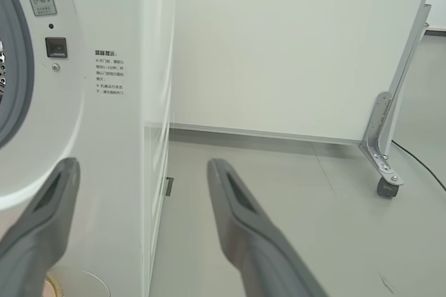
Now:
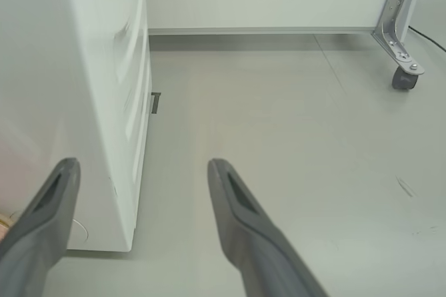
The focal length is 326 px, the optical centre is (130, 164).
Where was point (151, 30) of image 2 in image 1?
[171, 124]
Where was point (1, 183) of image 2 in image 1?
hidden
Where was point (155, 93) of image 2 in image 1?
[169, 178]
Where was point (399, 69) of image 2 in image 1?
[382, 179]
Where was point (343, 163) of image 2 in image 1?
[334, 257]
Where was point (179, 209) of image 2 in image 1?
[189, 283]
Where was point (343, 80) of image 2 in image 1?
[335, 184]
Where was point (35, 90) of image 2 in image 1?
[102, 175]
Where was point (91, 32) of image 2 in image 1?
[147, 140]
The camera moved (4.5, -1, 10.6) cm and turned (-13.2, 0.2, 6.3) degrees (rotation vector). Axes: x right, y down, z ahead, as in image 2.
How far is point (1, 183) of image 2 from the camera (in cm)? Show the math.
Match in image 1: hidden, so can't triangulate
Estimated depth ≈ 38.4 cm
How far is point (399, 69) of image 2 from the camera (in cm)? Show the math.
Match in image 1: (382, 179)
Lens distortion: too large to triangulate
Estimated depth ≈ 72.2 cm
